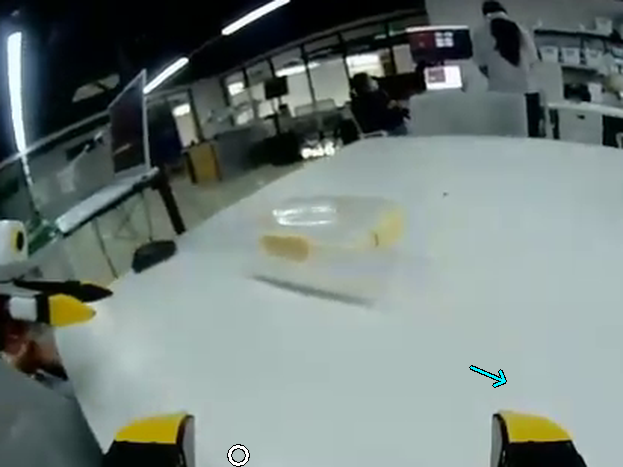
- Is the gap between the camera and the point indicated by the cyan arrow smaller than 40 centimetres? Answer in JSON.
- {"answer": true}
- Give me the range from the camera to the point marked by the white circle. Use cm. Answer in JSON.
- {"answer_cm": 19.1}
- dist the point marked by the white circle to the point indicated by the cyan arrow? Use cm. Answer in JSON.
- {"answer_cm": 20.8}
